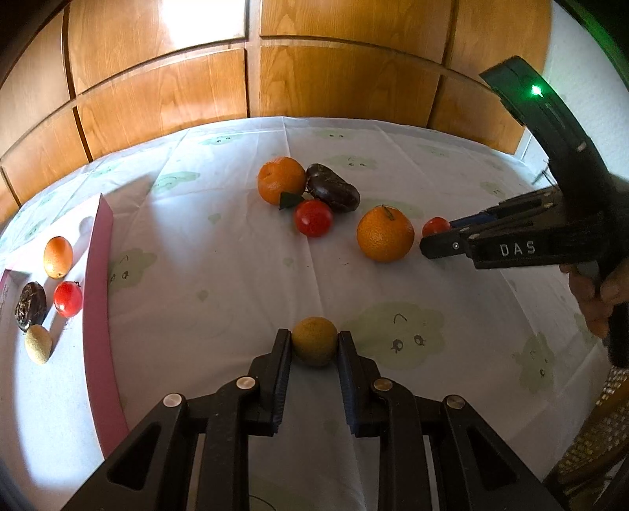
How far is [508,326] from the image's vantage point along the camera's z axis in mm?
138

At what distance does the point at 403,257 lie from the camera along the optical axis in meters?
0.156

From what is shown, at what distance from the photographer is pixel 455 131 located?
0.434 meters

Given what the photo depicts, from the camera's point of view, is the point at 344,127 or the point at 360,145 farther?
the point at 344,127

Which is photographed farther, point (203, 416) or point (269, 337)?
point (269, 337)

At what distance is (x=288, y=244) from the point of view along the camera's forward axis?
169 millimetres

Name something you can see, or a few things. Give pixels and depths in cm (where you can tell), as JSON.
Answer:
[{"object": "small round yellow-brown fruit", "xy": [315, 341], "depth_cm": 10.7}, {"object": "tablecloth", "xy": [219, 252], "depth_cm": 15.9}, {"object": "orange-ish fruit", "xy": [57, 257]}]

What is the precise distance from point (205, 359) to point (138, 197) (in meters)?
0.202

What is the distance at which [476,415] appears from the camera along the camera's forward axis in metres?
0.053

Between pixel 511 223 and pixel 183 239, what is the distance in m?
0.214

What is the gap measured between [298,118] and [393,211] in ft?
1.059

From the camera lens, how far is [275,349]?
0.097 m

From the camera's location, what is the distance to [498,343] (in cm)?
12.9

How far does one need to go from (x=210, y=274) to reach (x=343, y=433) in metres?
0.121

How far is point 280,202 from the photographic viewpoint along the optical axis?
0.596 ft

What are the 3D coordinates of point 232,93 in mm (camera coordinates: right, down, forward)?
(-142, -320, 323)

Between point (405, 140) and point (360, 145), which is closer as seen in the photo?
point (360, 145)

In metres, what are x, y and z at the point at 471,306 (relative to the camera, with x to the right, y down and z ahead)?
(0.116, 0.024, 0.148)
